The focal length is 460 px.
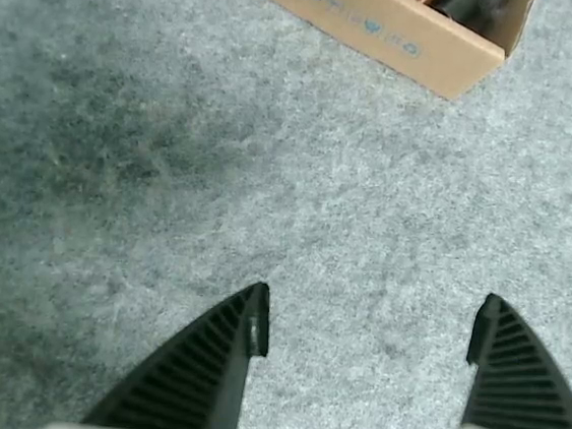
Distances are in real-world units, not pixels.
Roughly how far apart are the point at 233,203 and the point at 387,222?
8.1cm

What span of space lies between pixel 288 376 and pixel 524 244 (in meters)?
0.145

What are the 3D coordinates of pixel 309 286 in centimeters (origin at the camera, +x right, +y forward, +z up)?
(1.2, 22.8, -3.6)

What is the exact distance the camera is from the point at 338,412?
22.2 cm

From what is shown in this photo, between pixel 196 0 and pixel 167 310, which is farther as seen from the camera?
pixel 196 0

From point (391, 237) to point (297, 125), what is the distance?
7.6cm

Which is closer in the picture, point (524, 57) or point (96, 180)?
point (96, 180)

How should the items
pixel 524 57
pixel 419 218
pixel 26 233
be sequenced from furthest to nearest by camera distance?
pixel 524 57, pixel 419 218, pixel 26 233

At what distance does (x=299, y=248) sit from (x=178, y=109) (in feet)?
0.301

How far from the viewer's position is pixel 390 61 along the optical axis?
9.59 inches

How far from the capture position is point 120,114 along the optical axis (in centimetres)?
22.6

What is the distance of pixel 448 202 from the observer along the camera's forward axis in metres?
0.243

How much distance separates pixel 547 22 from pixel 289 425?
0.270m

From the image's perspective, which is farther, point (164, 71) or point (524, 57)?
point (524, 57)

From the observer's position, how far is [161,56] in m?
0.233

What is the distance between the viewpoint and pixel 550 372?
3.35 inches

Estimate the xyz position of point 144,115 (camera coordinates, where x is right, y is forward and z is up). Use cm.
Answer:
(-6.9, 22.8, 4.9)

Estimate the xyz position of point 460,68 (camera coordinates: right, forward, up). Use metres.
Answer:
(0.086, 0.221, 0.071)

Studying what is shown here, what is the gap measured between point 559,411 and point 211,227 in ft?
0.560

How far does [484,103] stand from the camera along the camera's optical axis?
255 mm

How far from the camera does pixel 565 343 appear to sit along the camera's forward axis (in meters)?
0.242

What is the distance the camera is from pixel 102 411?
0.081 m

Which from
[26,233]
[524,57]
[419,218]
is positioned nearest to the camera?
[26,233]
